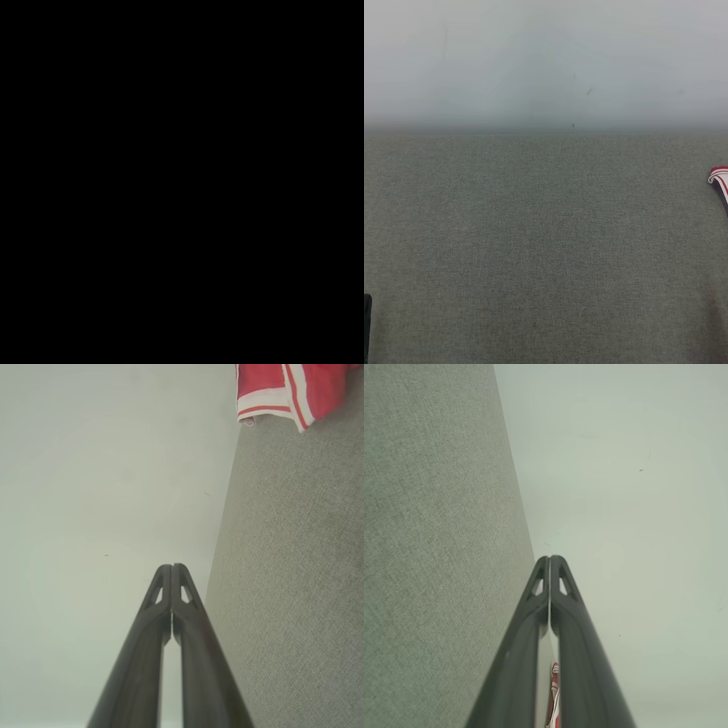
The 3D distance between the surface at (348, 581) and the jersey located at (288, 390) comes to 14.4 cm.
In camera coordinates, the surface at (77, 443) has a depth of 50.4 cm.
The depth offset of the jersey located at (288, 390) relative to the surface at (360, 609) is 3.1 cm.
In camera coordinates, the surface at (201, 473) has a depth of 55.7 cm.
Along the camera's viewing axis, the surface at (348, 581) is 16.8 cm out.
Looking through the camera, the surface at (348, 655) is about 16.0 cm away.
